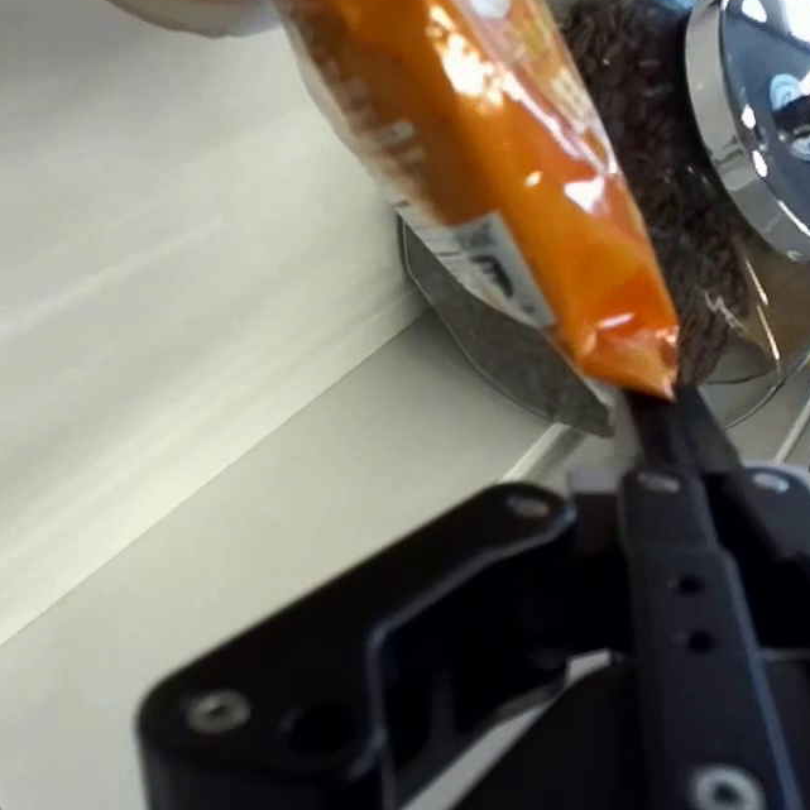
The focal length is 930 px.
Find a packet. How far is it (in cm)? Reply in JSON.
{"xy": [483, 140], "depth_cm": 13.2}
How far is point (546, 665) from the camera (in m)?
0.124
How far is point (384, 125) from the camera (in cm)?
13.4
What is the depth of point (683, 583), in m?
0.098
